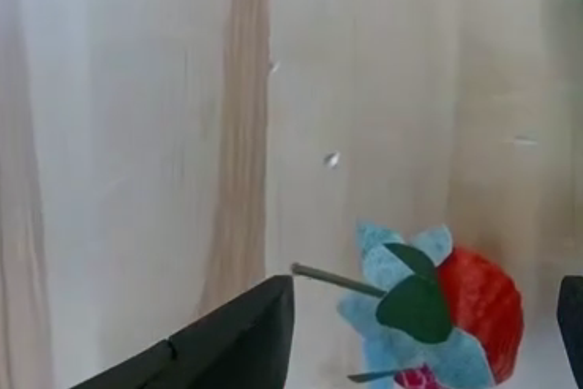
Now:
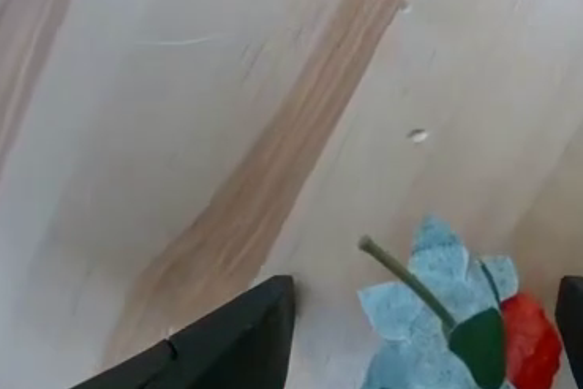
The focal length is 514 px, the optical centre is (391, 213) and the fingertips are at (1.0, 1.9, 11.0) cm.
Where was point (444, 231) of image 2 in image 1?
[377, 229]
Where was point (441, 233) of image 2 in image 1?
[375, 231]
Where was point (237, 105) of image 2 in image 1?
[187, 202]
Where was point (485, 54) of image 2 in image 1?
[353, 69]
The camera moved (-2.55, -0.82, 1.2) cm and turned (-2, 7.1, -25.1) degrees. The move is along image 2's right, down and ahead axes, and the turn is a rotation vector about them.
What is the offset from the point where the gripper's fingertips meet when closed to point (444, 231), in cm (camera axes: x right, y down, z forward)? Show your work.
Match in image 1: (377, 229)
Lens distortion: small
Without the rotation = (377, 229) rotated by (2, -7.1, 25.1) degrees = (313, 190)
Disparity in x = 313 − 444 = -131 px
Pixels from centre = 313 − 391 = -78 px
Depth = (focal length × move right − pixels from centre × move ahead) / disparity = (514 × (-2.55) − (-78) × 1.2) / (-131) = (-1310.7 − (-93.6)) / (-131) = -1217.1 / (-131) = 9.3 cm
Right of the camera = (x − centre x) × depth / focal length = (444 − 391) × 9.3 / 514 = 1.0 cm
Down from the camera = (y − centre y) × depth / focal length = (231 − 213) × 9.3 / 514 = 0.3 cm
Offset = (right, down, depth) − fingertips = (1.0, 0.3, 9.3) − (1.0, 1.9, 11.0) = (0.0, -1.6, -1.7) cm
If I closed now, would that point be between the fingertips? no
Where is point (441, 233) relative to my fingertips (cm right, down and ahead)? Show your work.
Match in image 1: (375, 231)
Lens distortion: small
Without the rotation = (375, 231) rotated by (2, -7.1, 25.1) degrees = (310, 191)
Disparity in x = 310 − 441 = -131 px
Pixels from centre = 310 − 391 = -81 px
Depth = (focal length × move right − pixels from centre × move ahead) / disparity = (514 × (-2.55) − (-81) × 1.2) / (-131) = (-1310.7 − (-97.2)) / (-131) = -1213.5 / (-131) = 9.3 cm
Right of the camera = (x − centre x) × depth / focal length = (441 − 391) × 9.3 / 514 = 0.9 cm
Down from the camera = (y − centre y) × depth / focal length = (233 − 213) × 9.3 / 514 = 0.4 cm
Offset = (right, down, depth) − fingertips = (0.9, 0.4, 9.3) − (1.0, 1.9, 11.0) = (-0.1, -1.5, -1.7) cm
If I closed now, would that point be between the fingertips? no
